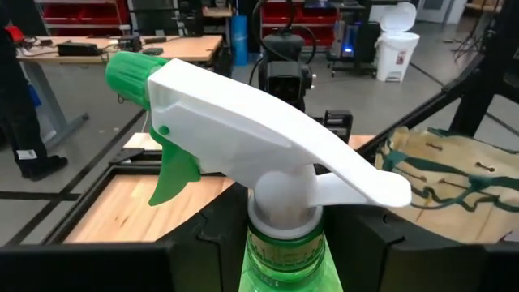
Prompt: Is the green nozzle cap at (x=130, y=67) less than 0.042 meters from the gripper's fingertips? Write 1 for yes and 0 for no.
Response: 0

